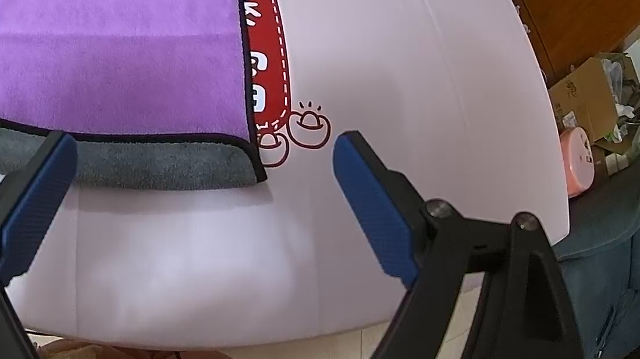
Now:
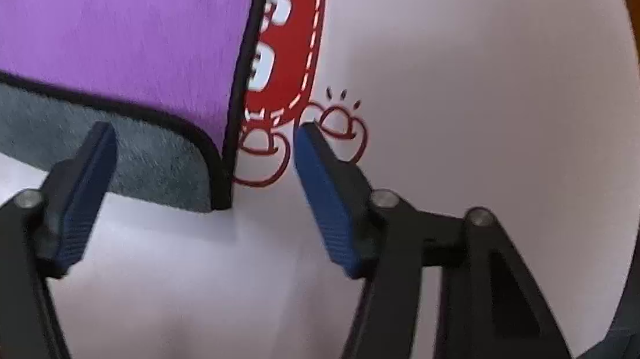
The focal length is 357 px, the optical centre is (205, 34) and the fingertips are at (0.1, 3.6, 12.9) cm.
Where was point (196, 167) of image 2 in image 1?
[242, 160]
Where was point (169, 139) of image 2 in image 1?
[222, 148]
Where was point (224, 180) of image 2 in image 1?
[259, 165]
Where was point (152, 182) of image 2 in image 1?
[220, 174]
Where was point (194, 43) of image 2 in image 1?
[216, 90]
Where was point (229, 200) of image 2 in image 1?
[265, 175]
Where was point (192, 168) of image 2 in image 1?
[240, 161]
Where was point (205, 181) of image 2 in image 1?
[250, 166]
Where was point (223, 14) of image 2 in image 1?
[228, 69]
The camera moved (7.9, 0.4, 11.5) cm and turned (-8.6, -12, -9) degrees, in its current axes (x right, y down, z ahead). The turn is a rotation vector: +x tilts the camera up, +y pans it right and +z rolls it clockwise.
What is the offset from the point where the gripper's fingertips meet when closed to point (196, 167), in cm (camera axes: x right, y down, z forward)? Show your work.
Match in image 1: (242, 160)
Lens distortion: small
With the camera's turn undone = (242, 160) rotated by (8.6, 12, 9) degrees = (301, 116)
Shift in x = 301 - 196 = 105 px
Pixels from centre = 301 - 205 = 96 px
Depth = (focal length * move right - pixels from centre * move ahead) / shift = (357 * 7.9 - 96 * 11.5) / 105 = (2820.3 - 1104) / 105 = 1716.3 / 105 = 16.3 cm
Right of the camera: about -0.4 cm
Down from the camera: about 6.4 cm
Offset = (right, down, depth) - fingertips = (-0.4, 6.4, 16.3) - (0.1, 3.6, 12.9) = (-0.5, 2.8, 3.4) cm
Between the fingers? no
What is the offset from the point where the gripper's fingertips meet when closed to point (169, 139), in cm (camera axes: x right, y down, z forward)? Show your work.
Match in image 1: (222, 148)
Lens distortion: small
With the camera's turn undone = (222, 148) rotated by (8.6, 12, 9) degrees = (283, 101)
Shift in x = 283 - 169 = 114 px
Pixels from centre = 283 - 205 = 78 px
Depth = (focal length * move right - pixels from centre * move ahead) / shift = (357 * 7.9 - 78 * 11.5) / 114 = (2820.3 - 897) / 114 = 1923.3 / 114 = 16.9 cm
Right of the camera: about -1.7 cm
Down from the camera: about 5.1 cm
Offset = (right, down, depth) - fingertips = (-1.7, 5.1, 16.9) - (0.1, 3.6, 12.9) = (-1.8, 1.5, 4.0) cm
Between the fingers? no
